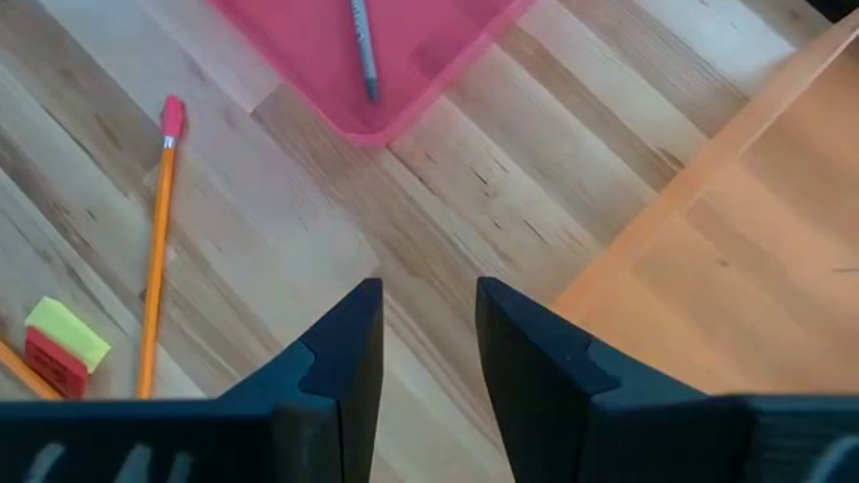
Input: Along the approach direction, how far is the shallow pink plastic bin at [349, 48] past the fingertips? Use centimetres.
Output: 21.0 cm
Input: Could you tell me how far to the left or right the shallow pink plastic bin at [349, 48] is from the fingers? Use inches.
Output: left by 1.4 in
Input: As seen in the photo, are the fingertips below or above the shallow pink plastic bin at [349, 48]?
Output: below
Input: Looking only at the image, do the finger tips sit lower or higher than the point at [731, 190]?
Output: lower
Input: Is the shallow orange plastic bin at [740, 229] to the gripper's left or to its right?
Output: right
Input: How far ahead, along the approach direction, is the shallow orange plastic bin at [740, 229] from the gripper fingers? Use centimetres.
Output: 15.7 cm
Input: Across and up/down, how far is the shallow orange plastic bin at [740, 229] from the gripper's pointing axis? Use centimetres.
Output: right by 18.7 cm / down by 4.7 cm
